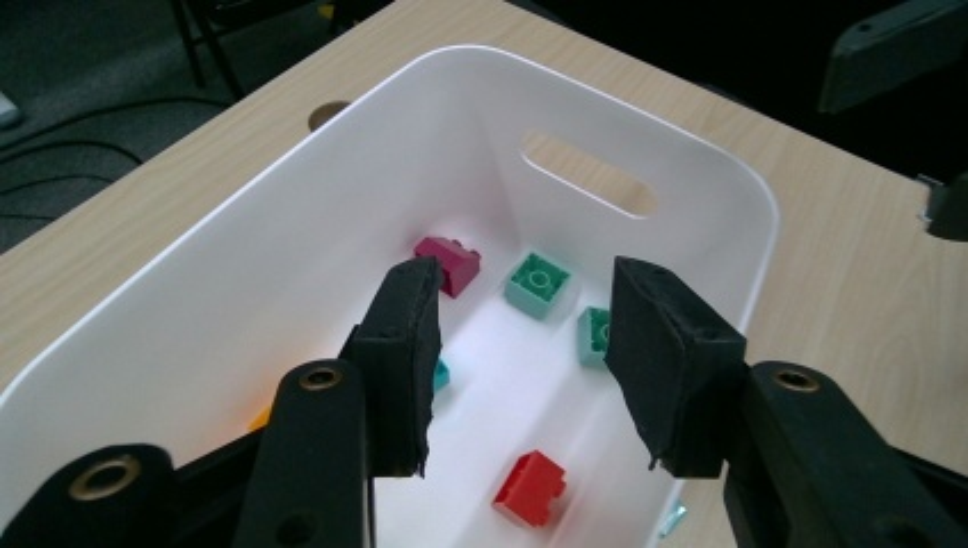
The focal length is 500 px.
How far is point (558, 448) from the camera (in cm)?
28.5
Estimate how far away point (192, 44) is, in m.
1.196
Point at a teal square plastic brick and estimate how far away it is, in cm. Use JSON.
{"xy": [539, 279], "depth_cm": 32.7}
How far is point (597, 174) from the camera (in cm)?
40.8
